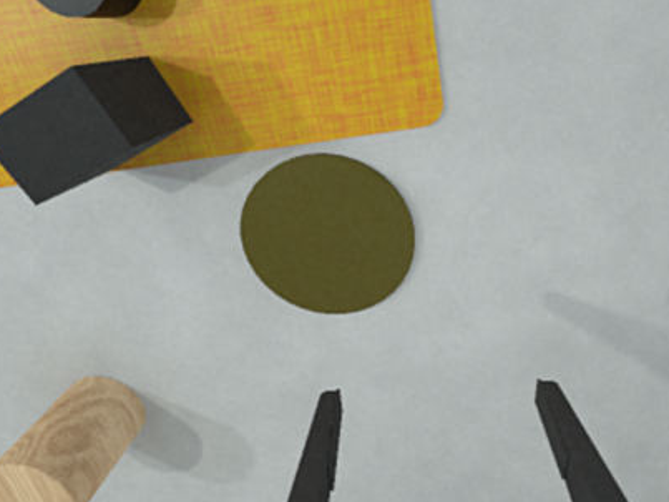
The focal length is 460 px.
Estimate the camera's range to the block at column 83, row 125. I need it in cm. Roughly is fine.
Depth: 20 cm.
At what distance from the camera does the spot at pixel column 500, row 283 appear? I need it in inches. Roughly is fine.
10 in from the camera.
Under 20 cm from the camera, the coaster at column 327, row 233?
no
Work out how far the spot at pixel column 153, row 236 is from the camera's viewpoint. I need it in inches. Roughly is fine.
It's roughly 11 in from the lens.
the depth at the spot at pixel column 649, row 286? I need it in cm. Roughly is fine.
Roughly 24 cm.
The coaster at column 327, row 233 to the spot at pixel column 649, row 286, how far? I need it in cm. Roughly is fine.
Around 19 cm, point to point.
